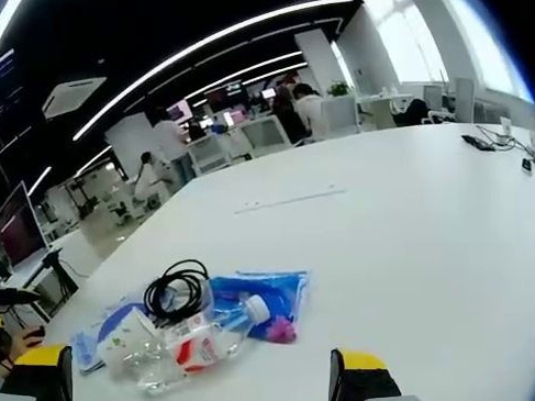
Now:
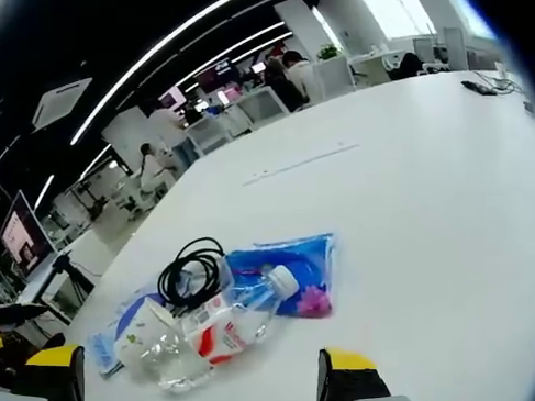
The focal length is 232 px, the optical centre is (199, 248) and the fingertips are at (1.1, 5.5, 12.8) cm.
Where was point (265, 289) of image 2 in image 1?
[241, 314]
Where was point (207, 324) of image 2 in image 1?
[186, 337]
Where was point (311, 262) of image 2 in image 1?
[284, 295]
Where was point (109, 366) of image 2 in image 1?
[89, 364]
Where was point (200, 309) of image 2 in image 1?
[182, 324]
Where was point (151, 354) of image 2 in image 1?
[134, 357]
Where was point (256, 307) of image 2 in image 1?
[231, 328]
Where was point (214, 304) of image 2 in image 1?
[195, 321]
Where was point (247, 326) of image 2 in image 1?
[221, 344]
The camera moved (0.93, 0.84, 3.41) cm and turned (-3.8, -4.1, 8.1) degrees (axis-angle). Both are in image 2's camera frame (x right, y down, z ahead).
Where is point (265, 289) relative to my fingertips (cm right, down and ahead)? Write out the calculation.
Same point in image 1: (241, 314)
Lens distortion: small
Without the rotation = (241, 314) rotated by (3.8, 4.1, -8.1) degrees = (265, 291)
Parallax in y = 291 - 289 = 2 px, too small to triangulate
Depth ≈ 21.5 cm
Right of the camera ≈ 6.4 cm
Down from the camera ≈ 3.9 cm
Offset = (right, down, depth) - fingertips = (6.4, 3.9, 21.5) - (1.1, 5.5, 12.8) = (5.3, -1.6, 8.7) cm
Would the fingertips close on that exact spot? no
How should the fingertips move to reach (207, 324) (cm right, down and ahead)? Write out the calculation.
Same point in image 1: (186, 337)
Lens distortion: small
Without the rotation = (186, 337) rotated by (3.8, 4.1, -8.1) degrees = (214, 320)
Parallax in x = 214 - 207 = 7 px, too small to triangulate
Depth ≈ 19.9 cm
Right of the camera ≈ 0.7 cm
Down from the camera ≈ 6.7 cm
Offset = (right, down, depth) - fingertips = (0.7, 6.7, 19.9) - (1.1, 5.5, 12.8) = (-0.4, 1.2, 7.1) cm
Would the fingertips close on that exact spot? no
